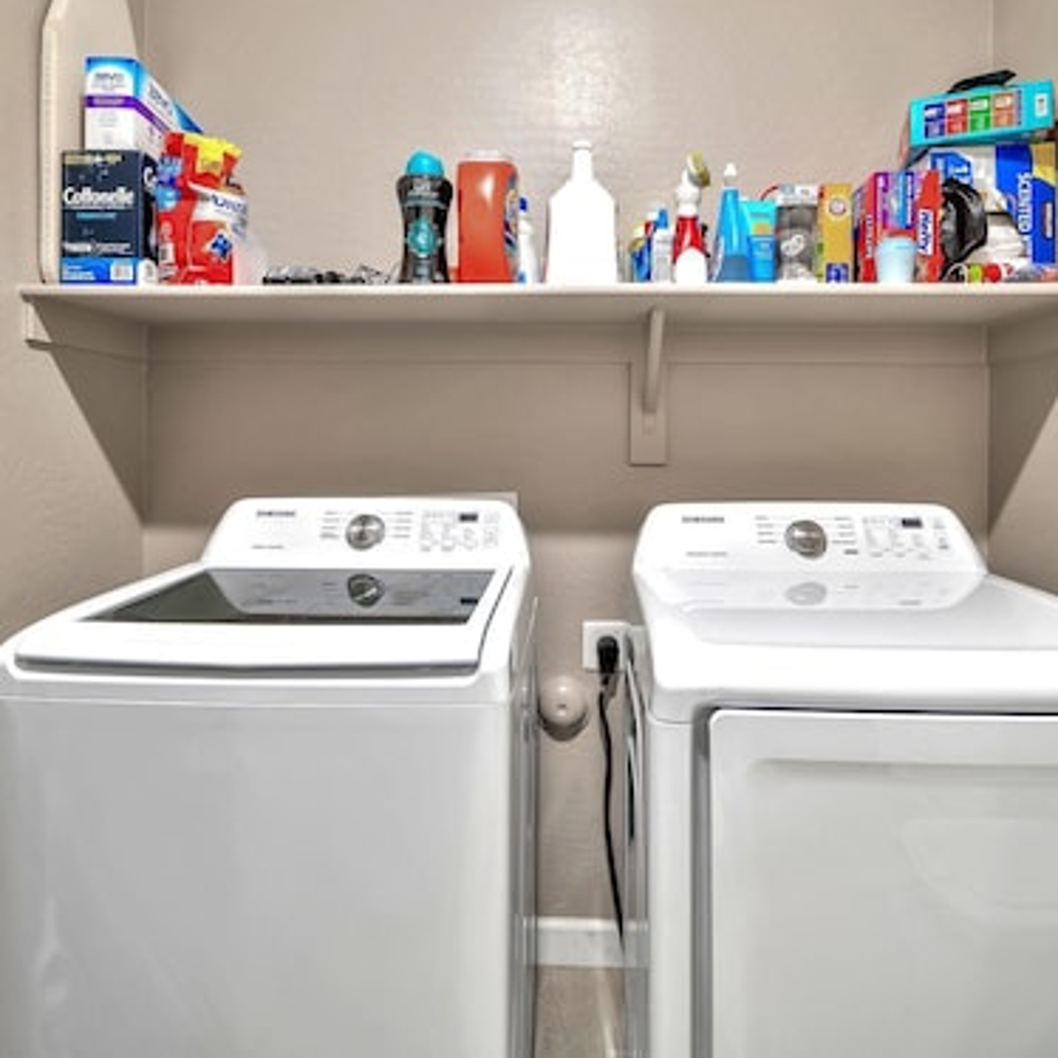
<question>Give an estimate of the overall length of the shelf bracket at [649, 397].
A: 0.7 feet
B: 1.1 feet</question>
<answer>B</answer>
<question>Give an estimate of the overall length of the blue spray bottle at [731, 233].
A: 0.2 feet
B: 1.3 feet
C: 0.4 feet
D: 0.7 feet</question>
<answer>D</answer>
<question>Give an estimate of the overall length of the dryer control panel at [807, 538].
A: 5.8 feet
B: 9.9 feet
C: 3.4 feet
D: 2.0 feet</question>
<answer>D</answer>
<question>Give an estimate of the overall length of the cleaning supply bottle at [581, 227].
A: 0.5 feet
B: 0.9 feet
C: 1.6 feet
D: 0.3 feet</question>
<answer>B</answer>
